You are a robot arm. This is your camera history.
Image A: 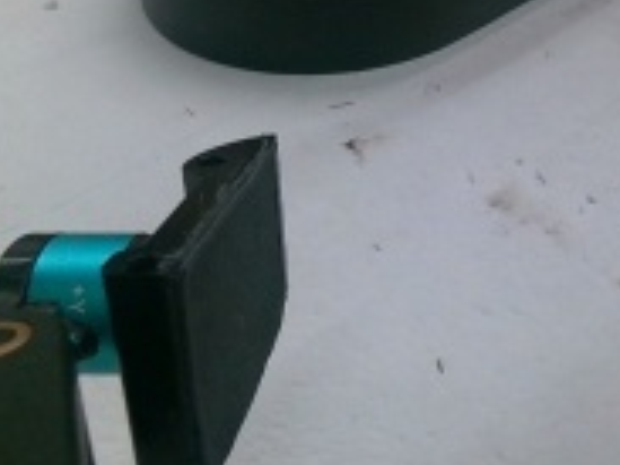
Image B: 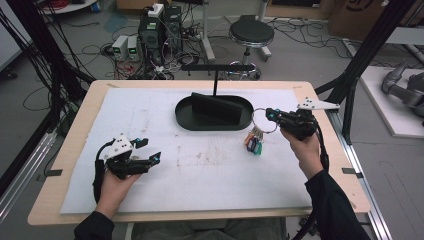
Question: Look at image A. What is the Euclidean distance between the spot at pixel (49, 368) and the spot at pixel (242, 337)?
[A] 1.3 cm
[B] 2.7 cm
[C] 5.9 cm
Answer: [B]

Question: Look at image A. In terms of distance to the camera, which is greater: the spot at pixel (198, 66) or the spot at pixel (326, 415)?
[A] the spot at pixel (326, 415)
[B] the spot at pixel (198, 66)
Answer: [B]

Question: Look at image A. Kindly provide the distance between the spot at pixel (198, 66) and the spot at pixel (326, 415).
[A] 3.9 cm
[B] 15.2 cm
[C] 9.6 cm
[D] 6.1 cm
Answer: [B]

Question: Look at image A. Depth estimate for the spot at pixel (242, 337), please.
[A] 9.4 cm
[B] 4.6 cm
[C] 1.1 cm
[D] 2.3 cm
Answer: [A]

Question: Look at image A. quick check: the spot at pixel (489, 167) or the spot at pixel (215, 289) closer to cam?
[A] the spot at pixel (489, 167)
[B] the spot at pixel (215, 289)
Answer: [B]

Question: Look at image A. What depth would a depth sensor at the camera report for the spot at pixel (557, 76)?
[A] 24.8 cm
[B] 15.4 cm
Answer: [A]

